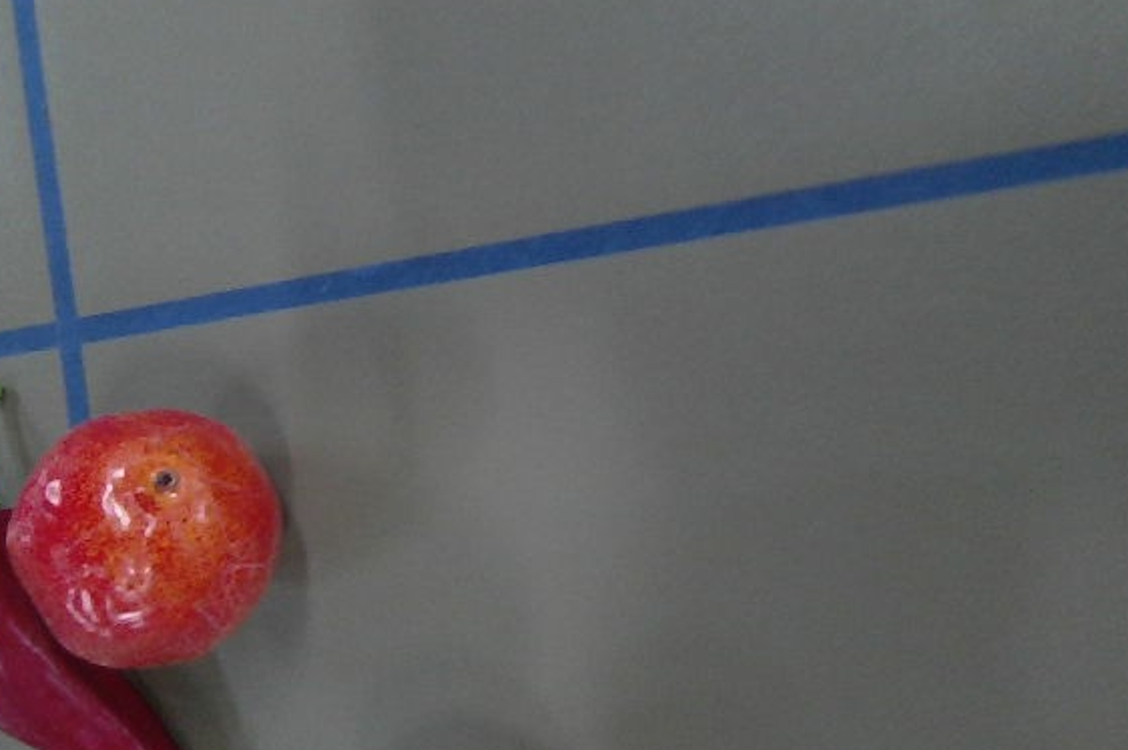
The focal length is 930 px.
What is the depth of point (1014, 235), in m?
0.25
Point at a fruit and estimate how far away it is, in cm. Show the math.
Position in the image: (143, 528)
Opposite edges: (55, 446), (235, 626)
Apparent size = sqrt((235 - 55)^2 + (626 - 446)^2) = 255 px
Real size ≈ 7.4 cm
Distance from the camera = focal length * real size / apparent size = 930 * 7.4 / 255 = 27.0 cm
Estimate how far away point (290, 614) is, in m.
0.32
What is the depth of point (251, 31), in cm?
31.9
